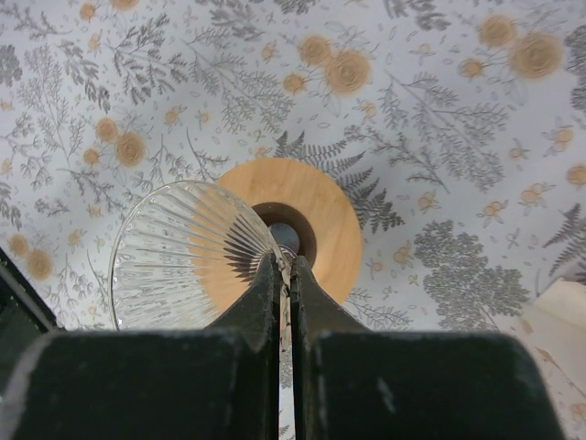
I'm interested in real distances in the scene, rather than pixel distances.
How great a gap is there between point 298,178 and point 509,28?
0.27 metres

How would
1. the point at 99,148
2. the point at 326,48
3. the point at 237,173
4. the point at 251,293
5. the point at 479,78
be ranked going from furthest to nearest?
the point at 99,148
the point at 326,48
the point at 479,78
the point at 237,173
the point at 251,293

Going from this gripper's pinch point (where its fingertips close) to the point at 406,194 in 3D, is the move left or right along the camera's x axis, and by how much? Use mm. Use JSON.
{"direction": "right", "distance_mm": 118}

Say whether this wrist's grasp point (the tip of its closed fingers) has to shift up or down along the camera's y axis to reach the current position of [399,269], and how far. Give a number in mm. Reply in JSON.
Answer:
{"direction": "down", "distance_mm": 32}

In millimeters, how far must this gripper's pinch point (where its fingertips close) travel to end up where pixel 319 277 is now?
92

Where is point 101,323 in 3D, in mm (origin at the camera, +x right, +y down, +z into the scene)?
(-241, 129, 450)

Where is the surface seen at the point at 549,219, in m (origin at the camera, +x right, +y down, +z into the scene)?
(0.242, -0.002, 0.333)

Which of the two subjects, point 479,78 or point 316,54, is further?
point 316,54

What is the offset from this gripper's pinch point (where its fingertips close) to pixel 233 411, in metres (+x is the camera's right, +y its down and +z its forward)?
(-0.004, 0.002, -0.113)

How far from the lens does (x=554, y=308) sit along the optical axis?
33.3 cm

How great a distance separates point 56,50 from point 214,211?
0.41 m

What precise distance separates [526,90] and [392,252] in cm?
19.6

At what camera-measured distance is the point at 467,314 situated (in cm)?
35.4

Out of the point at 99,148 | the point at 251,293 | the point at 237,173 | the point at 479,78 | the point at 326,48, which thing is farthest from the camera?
the point at 99,148

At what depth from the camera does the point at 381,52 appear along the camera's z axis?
1.170 ft

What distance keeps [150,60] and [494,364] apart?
0.47m

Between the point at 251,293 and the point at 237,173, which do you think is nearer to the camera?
the point at 251,293

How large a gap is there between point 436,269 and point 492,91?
179 mm

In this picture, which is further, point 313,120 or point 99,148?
point 99,148

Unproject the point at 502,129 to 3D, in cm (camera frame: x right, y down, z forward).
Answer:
(20.0, -8.7, 33.7)

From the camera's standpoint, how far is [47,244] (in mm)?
462

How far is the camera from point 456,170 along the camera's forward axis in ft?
1.14

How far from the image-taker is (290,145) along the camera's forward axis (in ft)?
1.26

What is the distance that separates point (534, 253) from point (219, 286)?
0.30 meters

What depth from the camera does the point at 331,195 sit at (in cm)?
23.3

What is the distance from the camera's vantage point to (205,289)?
0.662 feet

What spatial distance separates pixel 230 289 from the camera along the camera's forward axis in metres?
0.21
